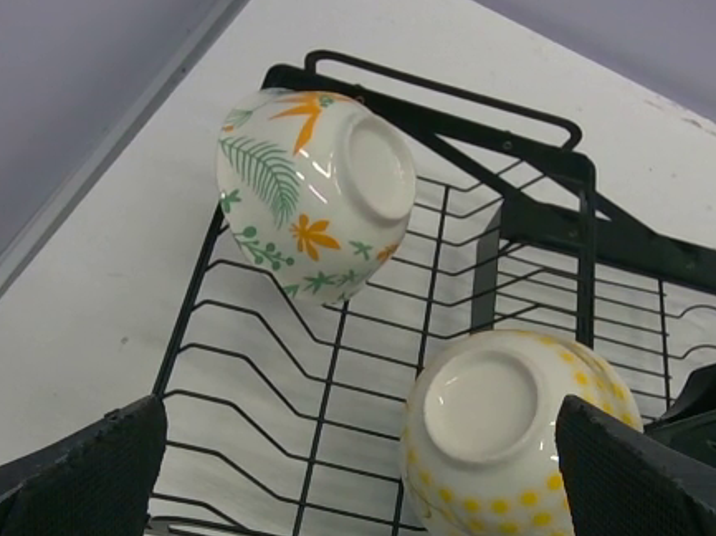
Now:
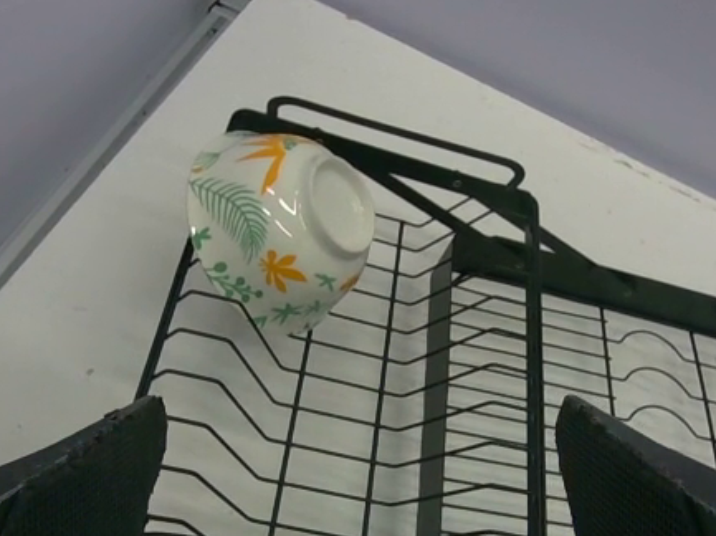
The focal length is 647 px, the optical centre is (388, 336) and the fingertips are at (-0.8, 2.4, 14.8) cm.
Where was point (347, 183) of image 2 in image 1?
[386, 143]
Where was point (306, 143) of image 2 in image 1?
[344, 100]
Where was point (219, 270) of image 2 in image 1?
[248, 235]
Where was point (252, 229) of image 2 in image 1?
[283, 191]
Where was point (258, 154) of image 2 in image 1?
[292, 112]
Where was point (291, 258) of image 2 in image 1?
[324, 224]
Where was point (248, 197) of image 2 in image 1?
[280, 158]
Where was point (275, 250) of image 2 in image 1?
[307, 215]
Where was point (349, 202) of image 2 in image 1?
[388, 165]
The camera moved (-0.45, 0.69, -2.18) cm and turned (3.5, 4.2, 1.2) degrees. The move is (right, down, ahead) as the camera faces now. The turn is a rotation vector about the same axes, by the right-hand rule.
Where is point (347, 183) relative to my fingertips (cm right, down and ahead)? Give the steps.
Match in image 1: (386, 143)
Lens distortion: small
With the camera's turn undone = (386, 143) rotated by (-3.5, -4.2, -1.2) degrees = (335, 185)
Shift in x = 335 - 347 = -12 px
Pixels from centre = 335 - 388 = -53 px
Depth = (focal length * move right - pixels from centre * move ahead) / shift = (647 * (-0.45) - (-53) * (-2.18)) / (-12) = (-291.15 - 115.54) / (-12) = -406.69 / (-12) = 33.9 cm
Right of the camera = (x - centre x) * depth / focal length = (347 - 388) * 33.9 / 647 = -2.1 cm
Down from the camera = (y - centre y) * depth / focal length = (183 - 336) * 33.9 / 647 = -8.0 cm
Offset = (right, down, depth) - fingertips = (-2.1, -8.0, 33.9) - (-0.8, 2.4, 14.8) = (-1.3, -10.4, 19.1) cm
Between the fingers? no
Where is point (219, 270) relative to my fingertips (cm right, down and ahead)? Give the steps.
Match in image 1: (248, 235)
Lens distortion: small
With the camera's turn undone = (248, 235) rotated by (-3.5, -4.2, -1.2) degrees = (197, 277)
Shift in x = 197 - 219 = -22 px
Pixels from centre = 197 - 388 = -191 px
Depth = (focal length * move right - pixels from centre * move ahead) / shift = (647 * (-0.45) - (-191) * (-2.18)) / (-22) = (-291.15 - 416.38) / (-22) = -707.53 / (-22) = 32.2 cm
Right of the camera = (x - centre x) * depth / focal length = (219 - 388) * 32.2 / 647 = -8.4 cm
Down from the camera = (y - centre y) * depth / focal length = (270 - 336) * 32.2 / 647 = -3.3 cm
Offset = (right, down, depth) - fingertips = (-8.4, -3.3, 32.2) - (-0.8, 2.4, 14.8) = (-7.6, -5.7, 17.4) cm
Between the fingers? no
